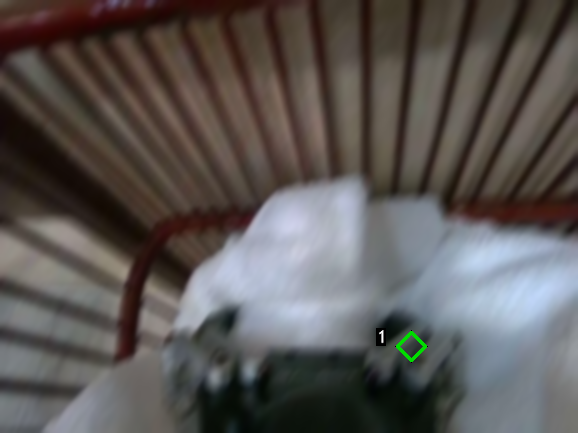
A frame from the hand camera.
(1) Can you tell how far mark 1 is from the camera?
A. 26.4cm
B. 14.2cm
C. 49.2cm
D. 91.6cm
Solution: B
